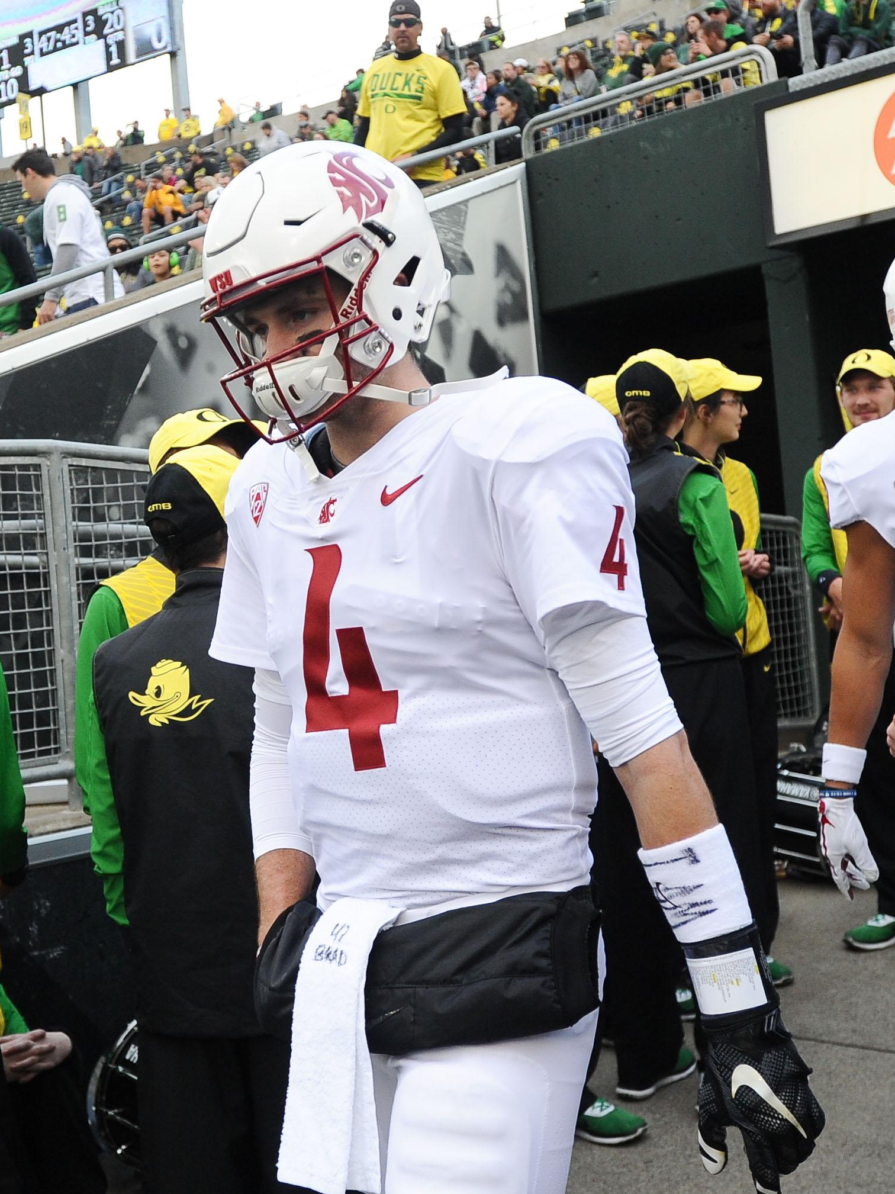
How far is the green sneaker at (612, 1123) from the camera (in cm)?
472.3
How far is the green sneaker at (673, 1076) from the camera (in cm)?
511.7
